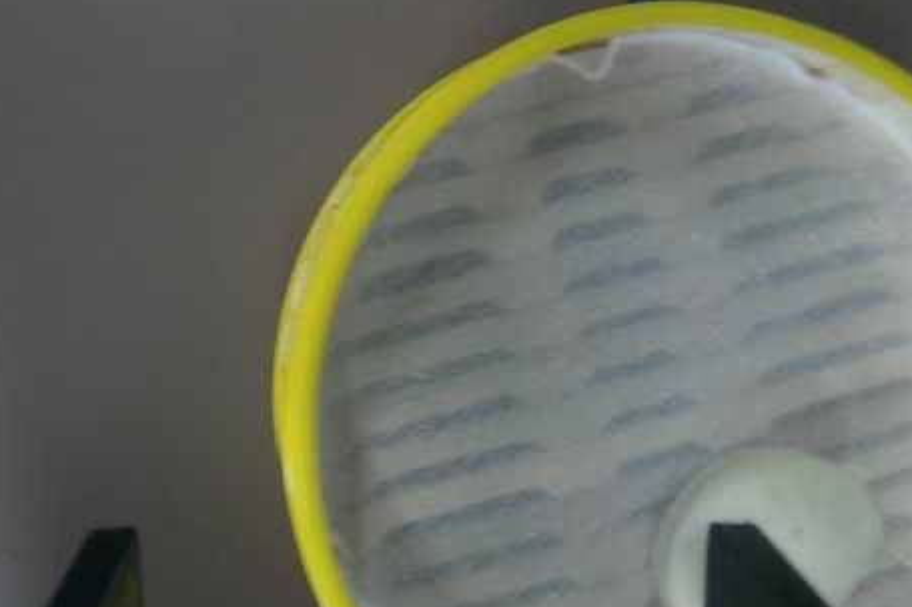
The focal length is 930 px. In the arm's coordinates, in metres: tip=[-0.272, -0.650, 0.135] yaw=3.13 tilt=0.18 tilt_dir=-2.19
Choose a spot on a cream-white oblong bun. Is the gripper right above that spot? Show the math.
Cream-white oblong bun: at (804, 501)
Where the gripper would land: (351, 432)
Offset right in the image ≈ 0.134 m
Offset up in the image ≈ -0.023 m
Image right, in the arm's axes = (cos(yaw), sin(yaw)) = (cos(3.13), sin(3.13)) = (-1.000, 0.012)
Image up, in the arm's axes = (-sin(yaw), cos(yaw)) = (-0.012, -1.000)
Move = offset right × image right + offset up × image up = 0.134 × (-1.000, 0.012) + (-0.023) × (-0.012, -1.000) = (-0.134, 0.025) m
Target = tip + move = (-0.272, -0.650) + (-0.134, 0.025) = (-0.406, -0.625) m
Distance to move = √((-0.134)² + 0.025²) = 0.136 m
Lined up (within 0.02 m)? 0.136 ≥ 0.02, so no
